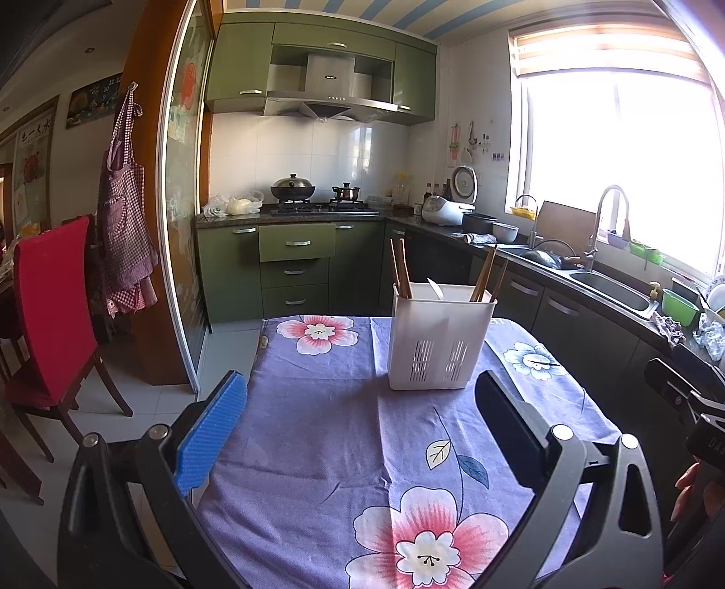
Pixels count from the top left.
- Tell me which of the purple floral tablecloth near 317,431 and point 303,468 is more distant from the lens.
1. point 303,468 2. the purple floral tablecloth near 317,431
- 2.
- Point 477,470 is less than 700mm from camera, true?
1. No 2. Yes
- 2.
- How far from point 381,466 is the purple floral tablecloth near 317,431?
1. 56mm 2. 96mm
- 2.
- Which is nearest the camera out of point 449,198 and point 521,317?
1. point 521,317 2. point 449,198
- 1.
- Does point 573,238 sit beyond the 500mm mark from the camera?
1. No 2. Yes
- 2.
